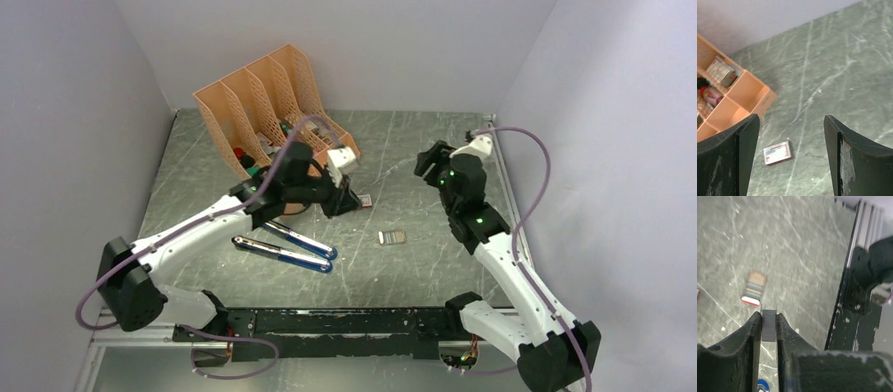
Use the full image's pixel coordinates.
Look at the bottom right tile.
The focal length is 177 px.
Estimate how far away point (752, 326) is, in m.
0.106
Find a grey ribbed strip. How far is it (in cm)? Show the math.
Position in the image: (769, 329)
Edges: (768, 309), (768, 342)
Size in the image = 342 − 309 = 33 px
Real size ≈ 2.4 cm
Distance from the camera = focal length × real size / size in the image = 177 × 2.4 / 33 = 12.9 cm
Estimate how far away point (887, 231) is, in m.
0.569
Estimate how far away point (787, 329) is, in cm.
10.3
